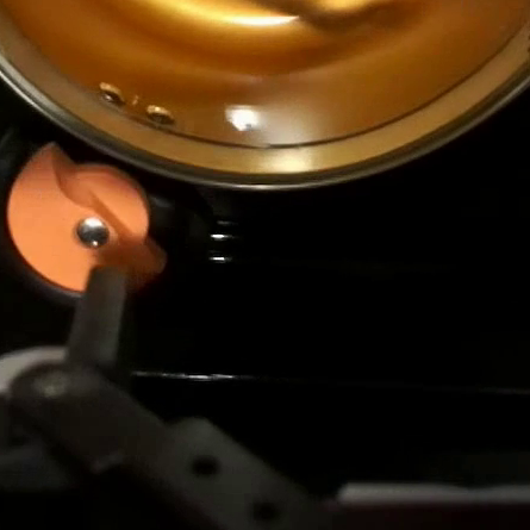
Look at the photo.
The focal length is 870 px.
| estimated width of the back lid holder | 62mm |
